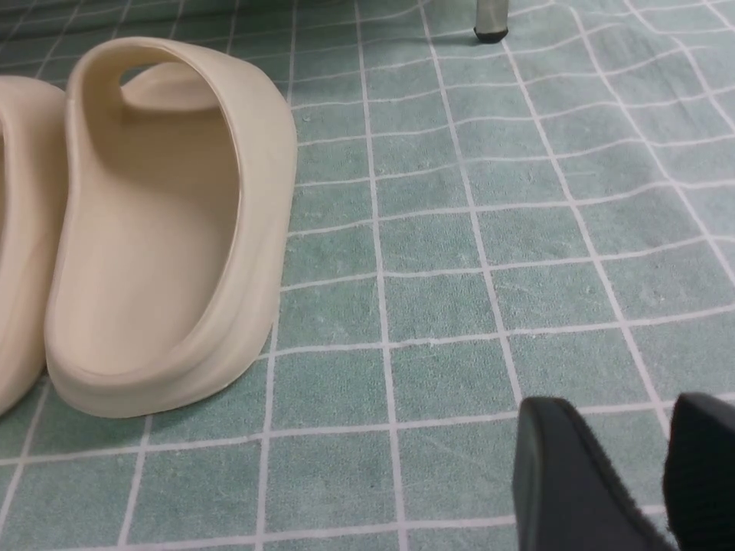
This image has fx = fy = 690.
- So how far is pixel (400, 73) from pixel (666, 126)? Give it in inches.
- 6.4 inches
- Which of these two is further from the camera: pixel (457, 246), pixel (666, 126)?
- pixel (666, 126)
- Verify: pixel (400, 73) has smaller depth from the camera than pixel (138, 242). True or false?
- false
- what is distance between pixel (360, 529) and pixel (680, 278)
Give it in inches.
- 6.8 inches
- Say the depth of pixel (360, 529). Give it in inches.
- 9.2 inches
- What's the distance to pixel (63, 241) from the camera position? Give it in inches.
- 11.6 inches
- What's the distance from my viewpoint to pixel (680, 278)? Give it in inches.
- 11.8 inches
